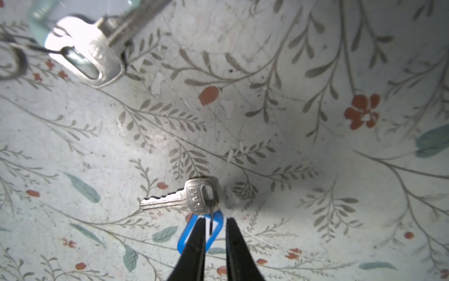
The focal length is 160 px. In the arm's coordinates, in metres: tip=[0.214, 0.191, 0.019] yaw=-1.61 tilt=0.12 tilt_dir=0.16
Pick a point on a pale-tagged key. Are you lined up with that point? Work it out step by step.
Pale-tagged key: at (92, 46)
Where the gripper would land: (215, 211)
Gap right in the image: about -0.056 m
Gap up in the image: about 0.091 m
Image right, in the arm's axes = (cos(yaw), sin(yaw)) = (cos(-1.61), sin(-1.61)) = (-0.039, -0.999)
Image up, in the arm's axes = (-sin(yaw), cos(yaw)) = (0.999, -0.039)
Move = gap right * image right + gap up * image up = -0.056 * (-0.039, -0.999) + 0.091 * (0.999, -0.039) = (0.093, 0.052) m
New position = tip + move = (0.214, 0.191) + (0.093, 0.052) = (0.307, 0.243) m
Length of the move = sqrt(0.093^2 + 0.052^2) = 0.107 m
Lined up (within 0.02 m)? 0.107 >= 0.02, so no
